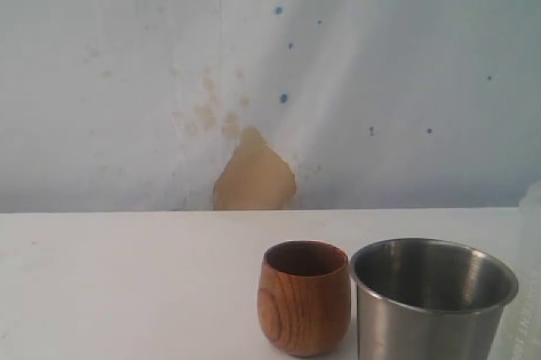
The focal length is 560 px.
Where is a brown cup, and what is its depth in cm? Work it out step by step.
Position in the image: (303, 297)
Endpoints: (304, 241), (304, 356)
Size in pixels = 356 - 241 = 115 px
True size ≈ 9.0 cm
Depth = focal length · true size / size in pixels = 560 · 9.0 / 115 = 43.8 cm
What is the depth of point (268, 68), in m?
0.67
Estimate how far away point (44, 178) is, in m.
0.75
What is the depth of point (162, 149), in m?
0.72
